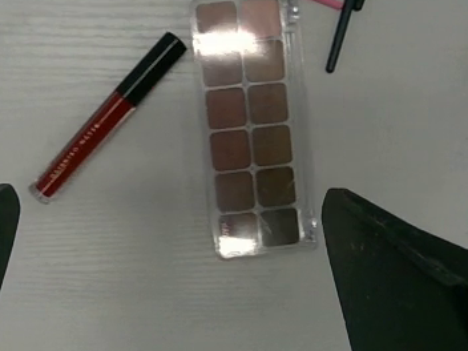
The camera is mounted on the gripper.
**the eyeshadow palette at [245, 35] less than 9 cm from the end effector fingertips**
no

